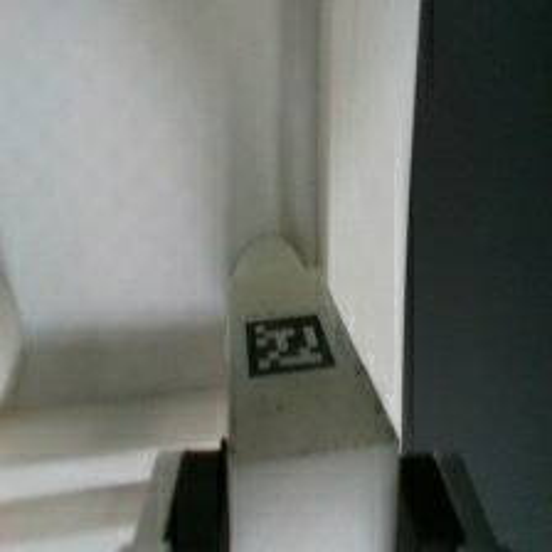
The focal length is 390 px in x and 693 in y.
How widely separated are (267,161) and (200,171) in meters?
0.026

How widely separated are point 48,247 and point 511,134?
0.186m

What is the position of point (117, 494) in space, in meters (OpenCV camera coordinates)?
(-0.060, 0.046, 0.143)

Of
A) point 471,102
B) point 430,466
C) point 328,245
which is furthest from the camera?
point 471,102

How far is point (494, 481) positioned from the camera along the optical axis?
18.2 centimetres

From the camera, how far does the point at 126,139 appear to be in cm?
14.8

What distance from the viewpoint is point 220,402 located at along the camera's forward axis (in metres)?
0.159

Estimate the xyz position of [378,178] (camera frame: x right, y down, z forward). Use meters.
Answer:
(0.033, -0.018, 0.131)

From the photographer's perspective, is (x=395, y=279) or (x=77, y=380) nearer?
(x=395, y=279)

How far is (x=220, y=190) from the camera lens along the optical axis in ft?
0.503

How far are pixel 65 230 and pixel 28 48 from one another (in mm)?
39

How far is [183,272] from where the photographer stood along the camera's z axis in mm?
157

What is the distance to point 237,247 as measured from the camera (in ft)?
0.514

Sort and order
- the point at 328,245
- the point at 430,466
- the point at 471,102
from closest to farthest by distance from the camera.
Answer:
the point at 430,466 < the point at 328,245 < the point at 471,102

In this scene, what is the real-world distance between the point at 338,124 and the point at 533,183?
0.094 meters

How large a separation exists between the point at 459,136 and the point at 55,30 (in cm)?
15.6

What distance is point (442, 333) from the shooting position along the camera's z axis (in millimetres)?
170

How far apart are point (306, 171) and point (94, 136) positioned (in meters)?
0.081

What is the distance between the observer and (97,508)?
0.144m

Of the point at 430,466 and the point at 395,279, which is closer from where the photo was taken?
the point at 430,466

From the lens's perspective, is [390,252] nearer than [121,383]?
Yes

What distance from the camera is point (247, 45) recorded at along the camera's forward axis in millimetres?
146

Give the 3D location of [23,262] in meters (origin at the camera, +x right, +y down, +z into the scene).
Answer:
(-0.100, -0.002, 0.152)
